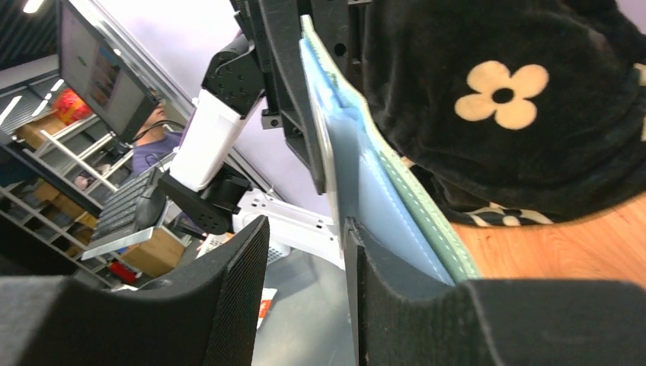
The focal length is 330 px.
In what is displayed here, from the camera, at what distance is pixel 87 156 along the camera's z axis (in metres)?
3.854

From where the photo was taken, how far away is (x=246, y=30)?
287mm

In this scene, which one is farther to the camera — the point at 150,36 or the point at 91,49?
the point at 150,36

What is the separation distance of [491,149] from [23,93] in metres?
5.253

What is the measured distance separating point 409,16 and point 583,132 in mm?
274

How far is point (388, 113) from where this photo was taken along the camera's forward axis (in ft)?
1.714

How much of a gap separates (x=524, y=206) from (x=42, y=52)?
5276 millimetres

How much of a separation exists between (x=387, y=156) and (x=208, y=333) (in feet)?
0.244

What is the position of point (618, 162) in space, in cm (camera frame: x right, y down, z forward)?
(39.4, -2.5, 42.8)

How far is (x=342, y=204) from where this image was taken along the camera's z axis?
15.0 cm

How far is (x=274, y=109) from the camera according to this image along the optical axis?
24.7 cm

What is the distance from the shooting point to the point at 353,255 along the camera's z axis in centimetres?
10.5

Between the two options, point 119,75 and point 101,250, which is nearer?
point 119,75

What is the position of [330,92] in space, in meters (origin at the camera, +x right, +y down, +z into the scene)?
(0.004, -0.035, 0.128)

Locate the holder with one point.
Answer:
[381, 198]

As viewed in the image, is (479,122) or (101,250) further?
(101,250)

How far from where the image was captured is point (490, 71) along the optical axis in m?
0.412

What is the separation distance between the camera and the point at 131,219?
0.623 meters
